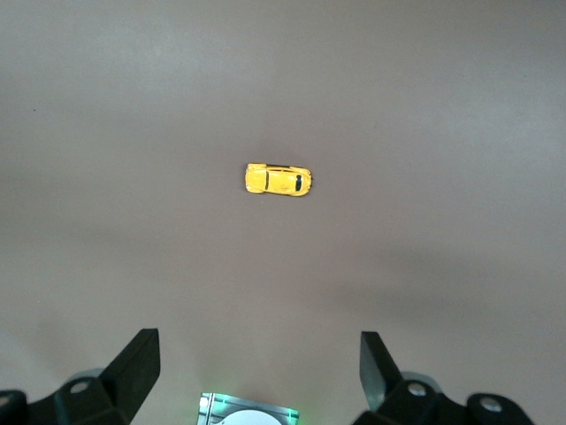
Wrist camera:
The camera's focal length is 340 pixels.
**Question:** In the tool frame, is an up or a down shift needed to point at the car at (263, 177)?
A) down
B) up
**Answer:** B) up

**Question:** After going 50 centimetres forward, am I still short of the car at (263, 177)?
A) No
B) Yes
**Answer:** A) No

